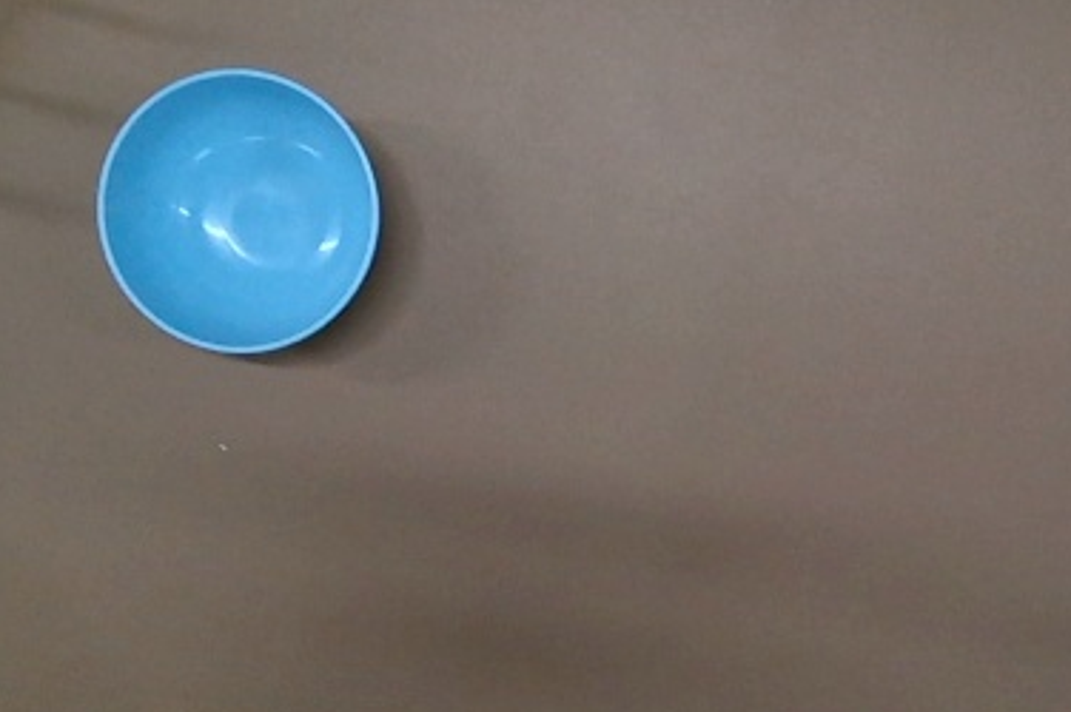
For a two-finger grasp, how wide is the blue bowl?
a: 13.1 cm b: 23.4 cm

a

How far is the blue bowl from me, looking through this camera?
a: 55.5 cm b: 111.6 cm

a

